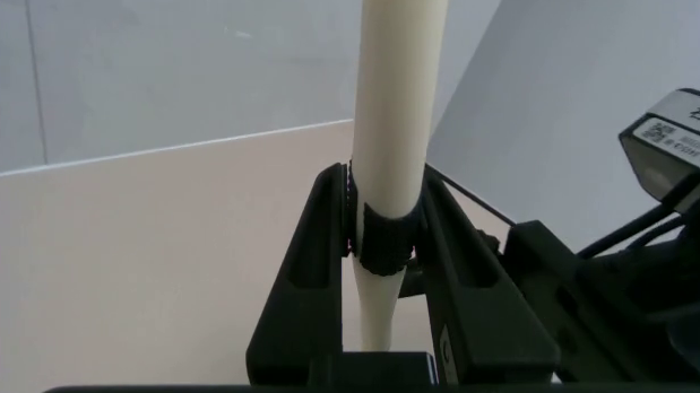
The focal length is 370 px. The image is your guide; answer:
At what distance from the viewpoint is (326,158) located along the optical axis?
711 mm

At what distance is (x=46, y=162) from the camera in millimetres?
446

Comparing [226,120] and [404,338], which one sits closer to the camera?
[404,338]

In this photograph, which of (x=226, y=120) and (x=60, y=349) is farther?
(x=226, y=120)

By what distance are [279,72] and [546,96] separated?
62.3 cm

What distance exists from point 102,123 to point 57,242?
0.173 metres

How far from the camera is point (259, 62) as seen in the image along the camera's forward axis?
0.602m

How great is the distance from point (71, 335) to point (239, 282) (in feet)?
0.496

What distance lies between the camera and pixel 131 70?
467 millimetres

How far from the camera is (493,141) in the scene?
0.938 m

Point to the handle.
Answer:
(400,95)

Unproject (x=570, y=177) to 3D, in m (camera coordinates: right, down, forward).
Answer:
(0.510, -0.042, 0.857)

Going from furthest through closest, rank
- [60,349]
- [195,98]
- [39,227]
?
1. [195,98]
2. [39,227]
3. [60,349]

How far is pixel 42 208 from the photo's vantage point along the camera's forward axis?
1.297 feet

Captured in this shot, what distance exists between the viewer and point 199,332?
1.140ft

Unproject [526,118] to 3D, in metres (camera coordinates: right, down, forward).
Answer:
(0.423, -0.187, 0.893)

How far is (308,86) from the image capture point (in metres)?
0.642

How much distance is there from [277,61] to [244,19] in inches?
3.15
